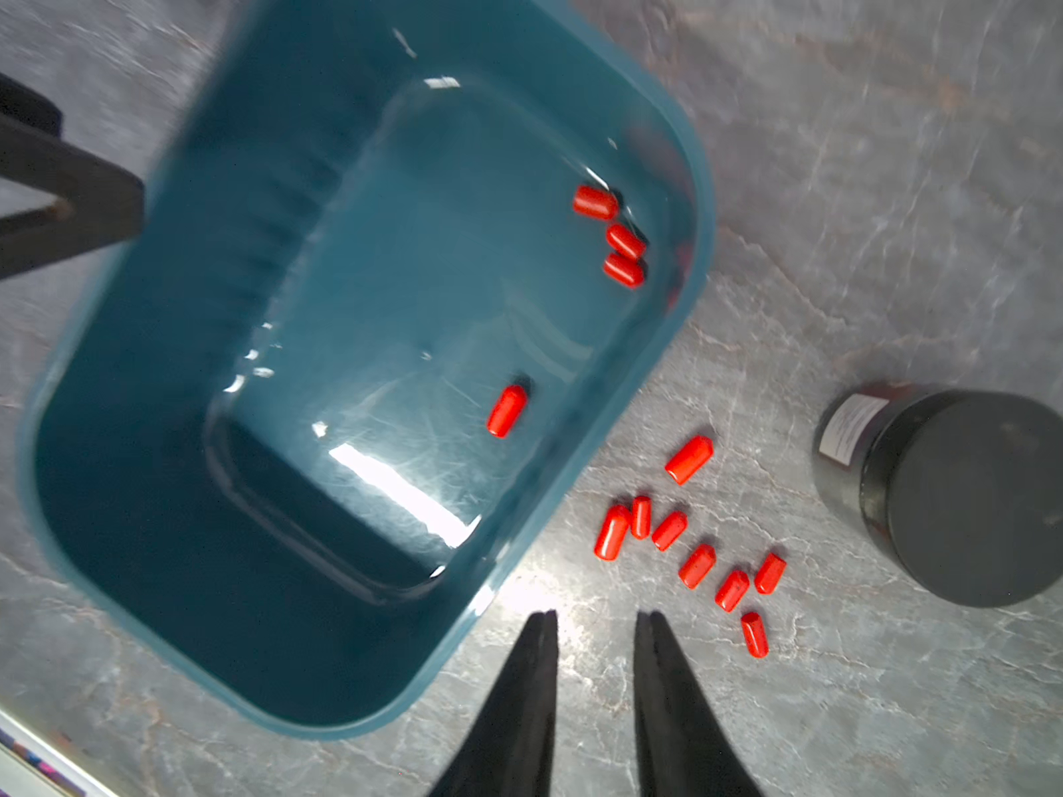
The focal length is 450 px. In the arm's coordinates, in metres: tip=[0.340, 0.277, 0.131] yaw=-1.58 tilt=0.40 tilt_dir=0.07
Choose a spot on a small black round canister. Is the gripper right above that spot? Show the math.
Small black round canister: at (986, 498)
Where the gripper would land: (601, 484)
Gap right in the picture ≈ 0.128 m
Gap up in the picture ≈ 0.014 m, ignoring height (the point only appears below the landing spot because of the viewpoint)
Picture right, in the arm's axes = (cos(yaw), sin(yaw)) = (cos(-1.58), sin(-1.58)) = (-0.009, -1.000)
Picture up, in the arm's axes = (-sin(yaw), cos(yaw)) = (1.000, -0.009)
Move = gap right · picture right + gap up · picture up = 0.128 · (-0.009, -1.000) + 0.014 · (1.000, -0.009) = (0.013, -0.128) m
New position = tip + move = (0.340, 0.277) + (0.013, -0.128) = (0.353, 0.149) m
Length of the move = √(0.013² + (-0.128)²) = 0.129 m
Lined up (within 0.02 m)? 0.129 ≥ 0.02, so no
